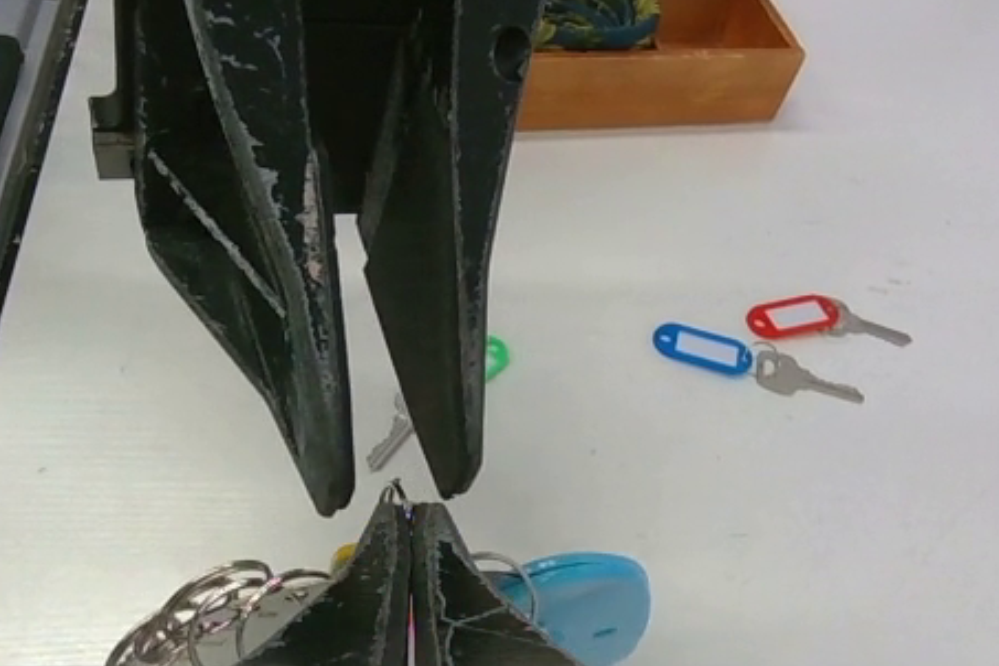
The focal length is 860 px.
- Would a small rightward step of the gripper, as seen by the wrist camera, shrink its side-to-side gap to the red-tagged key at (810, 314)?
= yes
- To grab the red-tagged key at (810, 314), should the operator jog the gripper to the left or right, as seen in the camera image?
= right
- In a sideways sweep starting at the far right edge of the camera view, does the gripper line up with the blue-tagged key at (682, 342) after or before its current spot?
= before
